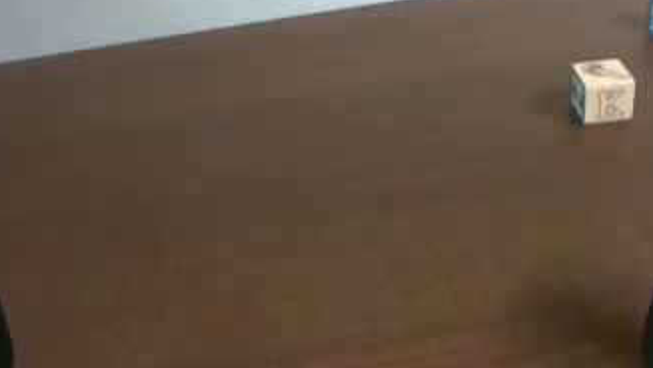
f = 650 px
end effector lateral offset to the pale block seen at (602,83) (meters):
right: 0.17
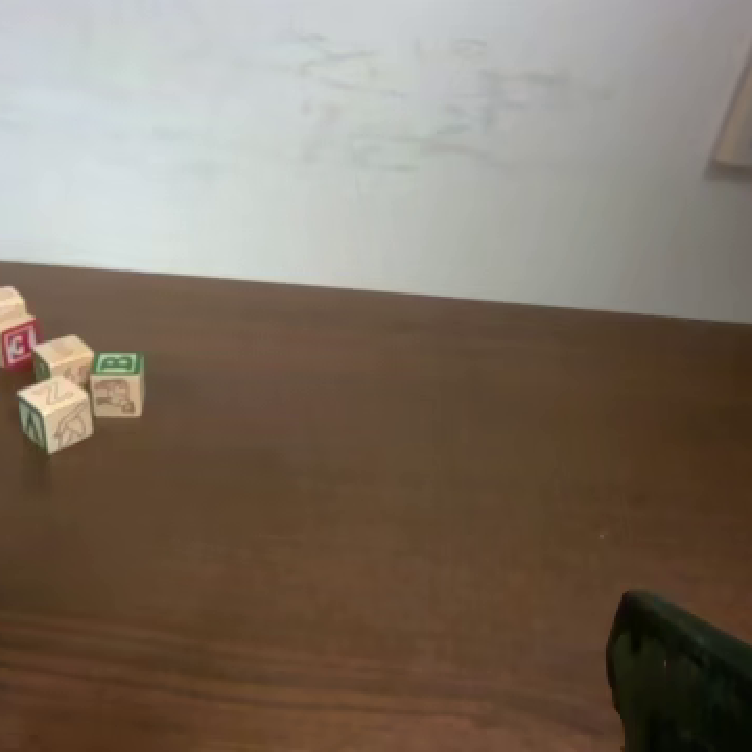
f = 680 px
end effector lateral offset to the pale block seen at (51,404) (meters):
left: 0.13
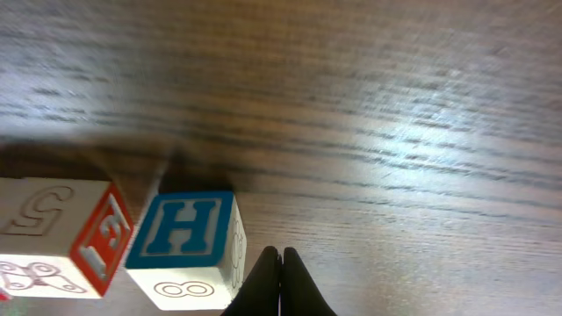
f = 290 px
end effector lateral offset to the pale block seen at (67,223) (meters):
left: 0.06
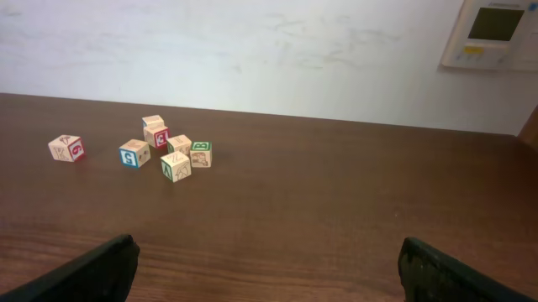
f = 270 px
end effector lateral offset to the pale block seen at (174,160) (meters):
left: 0.13
